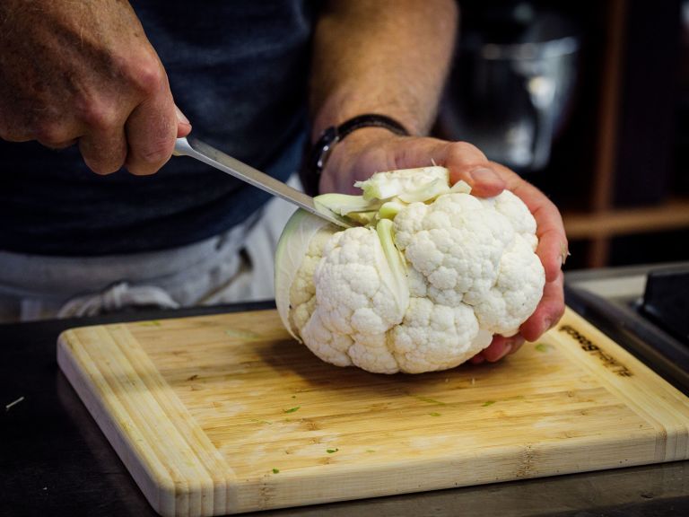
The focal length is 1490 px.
The breadth of the cauliflower at [407, 272] is about 0.16m.
In this image, the depth of the knife at [254, 177] is roughly 0.93m.
The cauliflower at [407, 272] sits 0.92m from the camera.
